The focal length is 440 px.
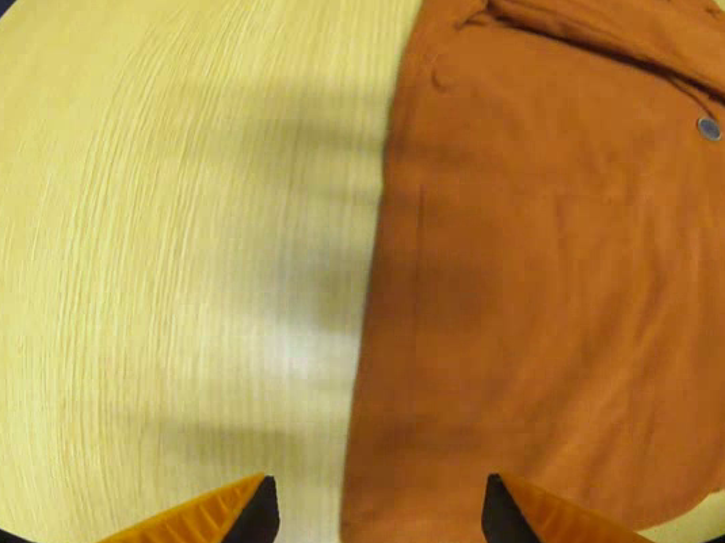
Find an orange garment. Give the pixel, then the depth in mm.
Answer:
[598,263], 198 mm

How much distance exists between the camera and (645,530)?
176 mm

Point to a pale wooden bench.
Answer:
[110, 222]

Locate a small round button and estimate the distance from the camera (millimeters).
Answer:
(708, 129), 218 millimeters

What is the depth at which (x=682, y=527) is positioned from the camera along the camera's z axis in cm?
17.8

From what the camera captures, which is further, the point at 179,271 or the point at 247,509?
the point at 179,271

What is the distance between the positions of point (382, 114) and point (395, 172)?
0.131 ft

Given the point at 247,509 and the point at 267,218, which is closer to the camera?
the point at 247,509

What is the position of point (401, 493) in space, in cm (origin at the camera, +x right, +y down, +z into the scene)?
(1.7, 11.7, 17.7)

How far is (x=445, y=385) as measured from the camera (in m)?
0.19

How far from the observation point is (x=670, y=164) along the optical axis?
21.1cm

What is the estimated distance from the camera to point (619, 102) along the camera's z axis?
215 millimetres

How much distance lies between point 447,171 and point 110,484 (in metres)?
0.25

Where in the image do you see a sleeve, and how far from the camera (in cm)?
[611,19], 20.7 cm

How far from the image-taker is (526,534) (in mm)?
91

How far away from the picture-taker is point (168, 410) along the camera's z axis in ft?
0.60

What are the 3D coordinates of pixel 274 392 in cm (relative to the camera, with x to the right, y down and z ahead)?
(-4.1, 6.1, 18.7)

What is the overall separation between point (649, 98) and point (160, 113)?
0.30m

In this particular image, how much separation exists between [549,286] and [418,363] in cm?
7.6

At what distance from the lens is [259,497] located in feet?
0.39

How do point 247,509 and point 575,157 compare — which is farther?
point 575,157
